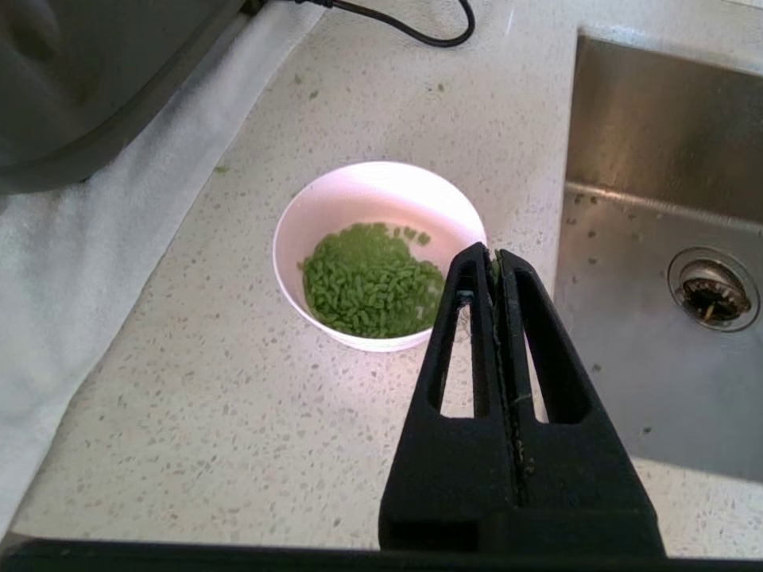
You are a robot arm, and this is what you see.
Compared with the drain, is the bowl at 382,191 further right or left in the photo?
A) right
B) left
B
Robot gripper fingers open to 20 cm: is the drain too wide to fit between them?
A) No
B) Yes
A
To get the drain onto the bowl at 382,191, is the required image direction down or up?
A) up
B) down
A
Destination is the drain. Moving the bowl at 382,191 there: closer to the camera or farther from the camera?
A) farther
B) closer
A
